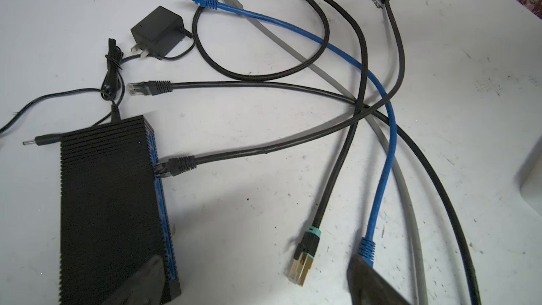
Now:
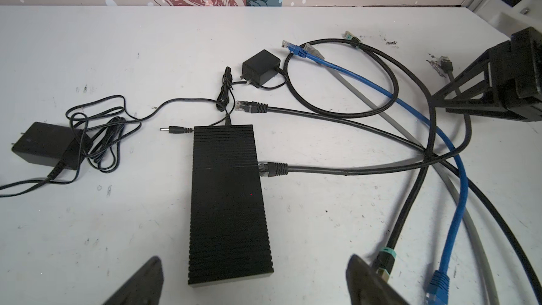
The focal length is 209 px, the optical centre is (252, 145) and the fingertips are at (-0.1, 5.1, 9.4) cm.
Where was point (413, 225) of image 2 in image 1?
[343, 191]
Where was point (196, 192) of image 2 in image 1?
[68, 222]
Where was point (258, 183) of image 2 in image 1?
[153, 191]
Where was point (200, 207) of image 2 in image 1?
[74, 239]
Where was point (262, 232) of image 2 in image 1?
[159, 250]
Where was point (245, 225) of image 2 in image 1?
[137, 247]
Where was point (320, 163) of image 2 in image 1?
[240, 142]
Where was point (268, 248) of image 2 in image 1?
[169, 267]
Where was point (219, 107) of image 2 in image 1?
[105, 97]
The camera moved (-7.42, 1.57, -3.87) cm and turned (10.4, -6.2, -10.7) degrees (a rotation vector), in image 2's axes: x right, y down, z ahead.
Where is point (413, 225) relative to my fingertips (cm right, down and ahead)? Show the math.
Match in image 1: (343, 191)
Lens distortion: small
Corrected for the turn = (343, 191) rotated by (-10.4, 6.2, 10.7) degrees = (363, 258)
Shift in x = 363 - 413 = -50 px
Pixels from centre = 363 - 252 = 111 px
Depth = (focal length * move right - pixels from centre * move ahead) / shift = (209 * (-7.42) - 111 * (-3.87)) / (-50) = (-1550.78 - (-429.57)) / (-50) = -1121.21 / (-50) = 22.4 cm
Right of the camera: about 17.3 cm
Down from the camera: about 8.1 cm
From the fingertips = (right, down, depth) - fingertips = (17.3, 8.1, 22.4) - (-0.1, 5.1, 9.4) = (17.4, 3.0, 13.0) cm
Between the fingers? no
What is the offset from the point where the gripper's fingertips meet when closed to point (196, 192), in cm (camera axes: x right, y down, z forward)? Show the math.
Match in image 1: (68, 222)
Lens distortion: small
Corrected for the turn = (68, 222) rotated by (-10.4, 6.2, 10.7) degrees = (80, 225)
Shift in x = 80 - 196 = -116 px
Pixels from centre = 80 - 252 = -172 px
Depth = (focal length * move right - pixels from centre * move ahead) / shift = (209 * (-7.42) - (-172) * (-3.87)) / (-116) = (-1550.78 - 665.64) / (-116) = -2216.42 / (-116) = 19.1 cm
Right of the camera: about -5.2 cm
Down from the camera: about 4.0 cm
From the fingertips = (right, down, depth) - fingertips = (-5.2, 4.0, 19.1) - (-0.1, 5.1, 9.4) = (-5.1, -1.1, 9.7) cm
Between the fingers? no
